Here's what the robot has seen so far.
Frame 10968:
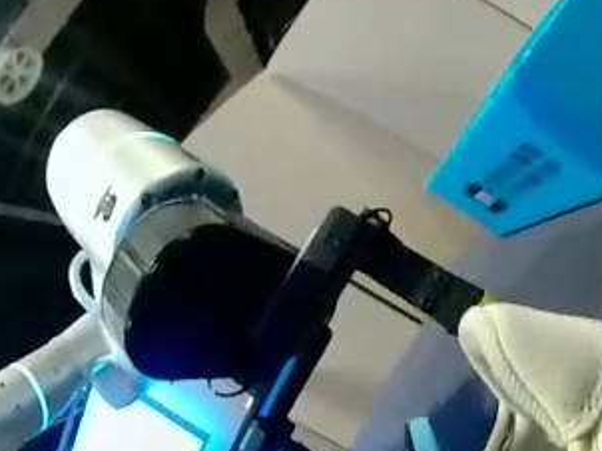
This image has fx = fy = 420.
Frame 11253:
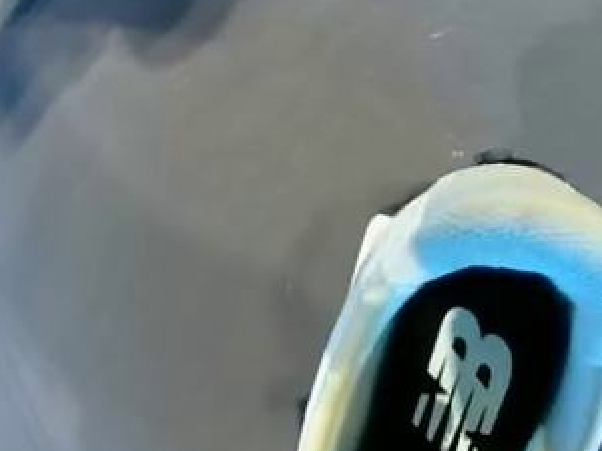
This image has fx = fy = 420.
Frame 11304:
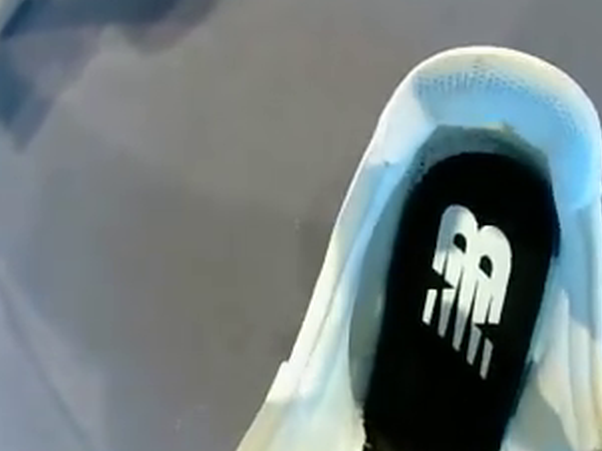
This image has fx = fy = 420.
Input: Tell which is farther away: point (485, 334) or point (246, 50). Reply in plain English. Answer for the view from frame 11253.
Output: point (246, 50)
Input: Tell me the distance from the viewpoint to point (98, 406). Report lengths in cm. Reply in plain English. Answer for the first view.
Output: Approximately 180.9cm.
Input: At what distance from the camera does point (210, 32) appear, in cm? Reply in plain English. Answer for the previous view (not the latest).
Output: 21.1cm or so.
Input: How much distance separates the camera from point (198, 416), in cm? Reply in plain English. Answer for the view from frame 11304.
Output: It's about 21.3cm away.
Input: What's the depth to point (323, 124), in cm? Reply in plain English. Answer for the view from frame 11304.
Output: 19.9cm, roughly.
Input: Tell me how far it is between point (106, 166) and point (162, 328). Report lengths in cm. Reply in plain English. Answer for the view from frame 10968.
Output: They're about 14.9cm apart.
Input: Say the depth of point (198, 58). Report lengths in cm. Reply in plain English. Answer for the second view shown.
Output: Looks like 21.0cm.
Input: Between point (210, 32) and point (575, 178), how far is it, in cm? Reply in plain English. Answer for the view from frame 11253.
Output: Somewhere around 19.6cm.
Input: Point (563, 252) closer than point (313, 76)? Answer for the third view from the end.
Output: Yes
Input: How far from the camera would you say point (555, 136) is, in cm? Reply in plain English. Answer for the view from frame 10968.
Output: I'd estimate 30.2cm.
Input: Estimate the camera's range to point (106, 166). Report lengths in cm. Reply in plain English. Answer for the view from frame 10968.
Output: Roughly 25.2cm from the viewpoint.
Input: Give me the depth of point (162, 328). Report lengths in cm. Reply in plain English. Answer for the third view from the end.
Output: Estimated at 15.0cm.
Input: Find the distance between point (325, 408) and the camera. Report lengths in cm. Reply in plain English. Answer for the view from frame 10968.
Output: Approximately 169.3cm.
